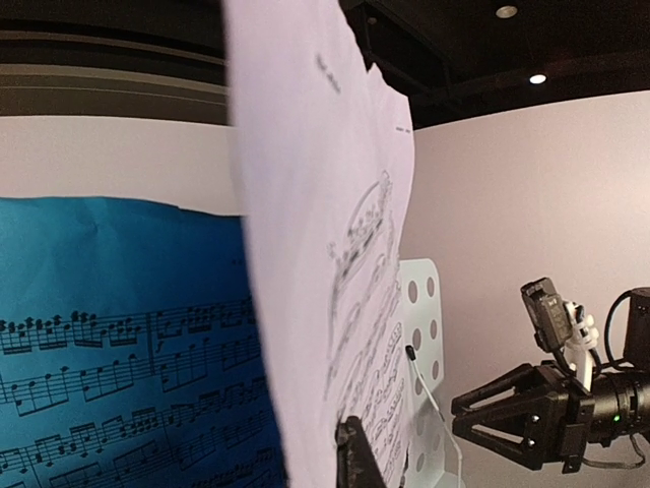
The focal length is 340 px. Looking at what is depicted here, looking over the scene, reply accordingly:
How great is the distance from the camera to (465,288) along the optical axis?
27.75 inches

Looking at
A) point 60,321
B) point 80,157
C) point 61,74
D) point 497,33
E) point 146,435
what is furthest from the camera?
point 497,33

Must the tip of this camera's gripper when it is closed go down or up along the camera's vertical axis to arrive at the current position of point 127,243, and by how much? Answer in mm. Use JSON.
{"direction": "up", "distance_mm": 56}

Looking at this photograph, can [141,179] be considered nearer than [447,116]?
Yes

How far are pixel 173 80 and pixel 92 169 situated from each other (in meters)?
2.135

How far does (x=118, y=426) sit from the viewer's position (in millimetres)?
90

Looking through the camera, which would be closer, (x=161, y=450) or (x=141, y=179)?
(x=161, y=450)

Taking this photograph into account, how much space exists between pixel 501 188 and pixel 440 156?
154mm

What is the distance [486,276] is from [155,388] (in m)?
0.685

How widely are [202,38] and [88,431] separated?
2822 mm

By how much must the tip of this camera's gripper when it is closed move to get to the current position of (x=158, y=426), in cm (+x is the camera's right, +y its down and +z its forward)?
(-6.4, 0.9, 0.9)

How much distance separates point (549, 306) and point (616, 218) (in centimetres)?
46.1

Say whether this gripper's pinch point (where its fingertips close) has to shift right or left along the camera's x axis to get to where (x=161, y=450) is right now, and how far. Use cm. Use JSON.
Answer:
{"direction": "left", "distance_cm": 6.4}

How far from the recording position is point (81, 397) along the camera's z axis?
0.081m

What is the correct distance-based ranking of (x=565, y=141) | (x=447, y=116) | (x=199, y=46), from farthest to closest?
1. (x=447, y=116)
2. (x=199, y=46)
3. (x=565, y=141)

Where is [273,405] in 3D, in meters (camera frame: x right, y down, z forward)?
(-0.027, 0.067, 0.141)

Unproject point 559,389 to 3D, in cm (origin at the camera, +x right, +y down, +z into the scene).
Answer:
(16.3, 9.8, 19.8)

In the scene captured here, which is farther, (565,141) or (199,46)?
(199,46)

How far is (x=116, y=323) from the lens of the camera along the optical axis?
90 millimetres

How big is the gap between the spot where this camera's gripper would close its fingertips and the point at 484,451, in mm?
843

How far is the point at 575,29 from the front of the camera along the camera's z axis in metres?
1.966

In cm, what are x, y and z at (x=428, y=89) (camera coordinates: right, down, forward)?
(101.1, -176.1, 328.9)

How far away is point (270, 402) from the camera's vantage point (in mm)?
140

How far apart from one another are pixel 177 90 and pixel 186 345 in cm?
250.7

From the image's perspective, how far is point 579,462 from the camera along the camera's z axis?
173mm

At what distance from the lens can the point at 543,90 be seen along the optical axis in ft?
9.135

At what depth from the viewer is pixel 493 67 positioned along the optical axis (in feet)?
9.643
